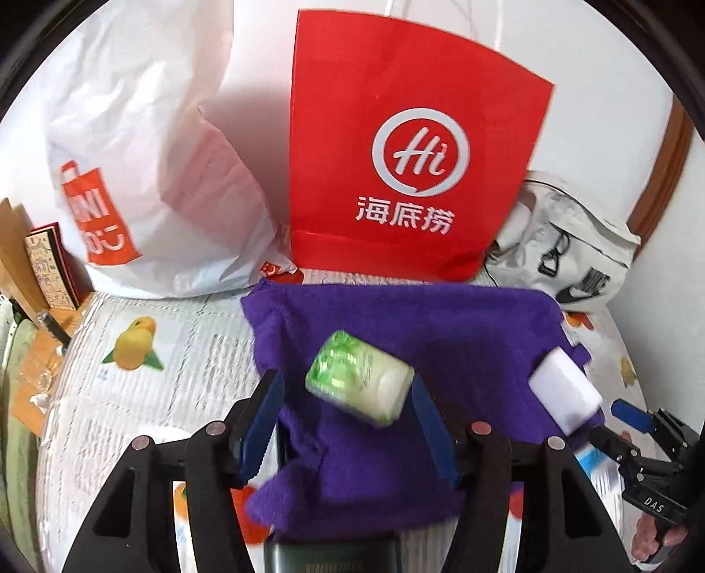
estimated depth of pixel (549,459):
5.4cm.
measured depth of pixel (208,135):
15.5cm.
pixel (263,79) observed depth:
21.9cm.
